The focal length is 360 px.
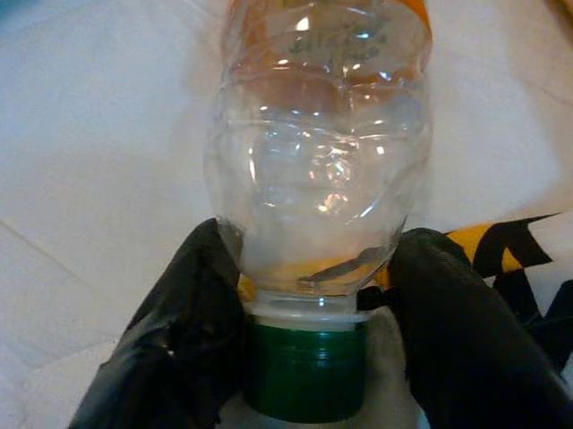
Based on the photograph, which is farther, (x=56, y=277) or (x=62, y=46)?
(x=62, y=46)

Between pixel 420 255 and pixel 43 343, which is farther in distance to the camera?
pixel 43 343

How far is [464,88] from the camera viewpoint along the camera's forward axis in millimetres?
116

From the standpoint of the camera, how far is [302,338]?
0.232 ft

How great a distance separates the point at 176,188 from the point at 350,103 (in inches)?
2.13

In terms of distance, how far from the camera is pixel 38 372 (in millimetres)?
95

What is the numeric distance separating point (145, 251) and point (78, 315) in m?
0.025

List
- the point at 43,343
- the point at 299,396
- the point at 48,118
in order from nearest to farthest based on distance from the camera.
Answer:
the point at 299,396, the point at 43,343, the point at 48,118

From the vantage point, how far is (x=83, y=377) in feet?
0.305

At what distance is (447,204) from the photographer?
0.320 feet

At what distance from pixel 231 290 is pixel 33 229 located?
7.5 cm

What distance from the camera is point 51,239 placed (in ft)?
0.353

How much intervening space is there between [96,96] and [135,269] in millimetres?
65

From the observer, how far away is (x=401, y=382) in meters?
0.080

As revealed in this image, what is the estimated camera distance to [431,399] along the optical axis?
0.065 meters

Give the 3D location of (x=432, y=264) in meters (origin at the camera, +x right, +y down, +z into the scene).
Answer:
(0.028, 0.010, 0.071)

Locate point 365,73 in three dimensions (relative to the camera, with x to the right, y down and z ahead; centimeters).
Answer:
(1.7, -3.1, 8.1)
